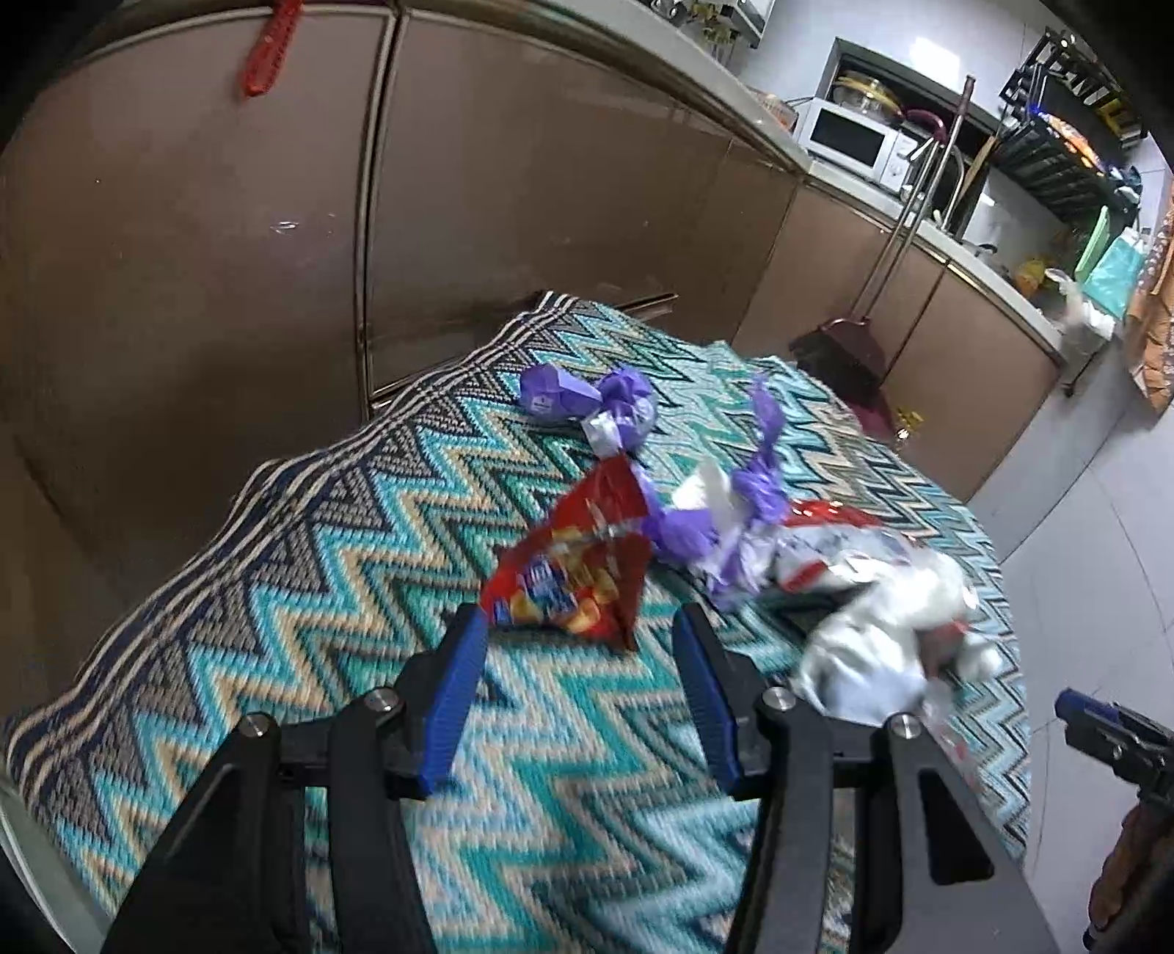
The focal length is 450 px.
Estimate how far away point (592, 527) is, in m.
0.168
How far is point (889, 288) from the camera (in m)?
0.895
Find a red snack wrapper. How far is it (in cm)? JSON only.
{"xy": [572, 574], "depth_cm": 17.6}
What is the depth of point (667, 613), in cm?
21.8
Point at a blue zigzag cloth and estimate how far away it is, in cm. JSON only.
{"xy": [580, 826], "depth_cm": 13.8}
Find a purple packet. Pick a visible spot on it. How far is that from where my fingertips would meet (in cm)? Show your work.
Where the fingertips would meet: pixel (580, 611), depth ≈ 13.1 cm
Purple packet: pixel (552, 395), depth ≈ 27.9 cm
Forward = object depth - fingertip depth = 27.9 - 13.1 = 14.8 cm
Right of the fingertips ≈ -1.8 cm
Down from the fingertips ≈ -9.6 cm
Total distance = sqrt(forward^2 + right^2 + down^2) = sqrt(14.8^2 + (-1.8)^2 + (-9.6)^2) = 17.7 cm
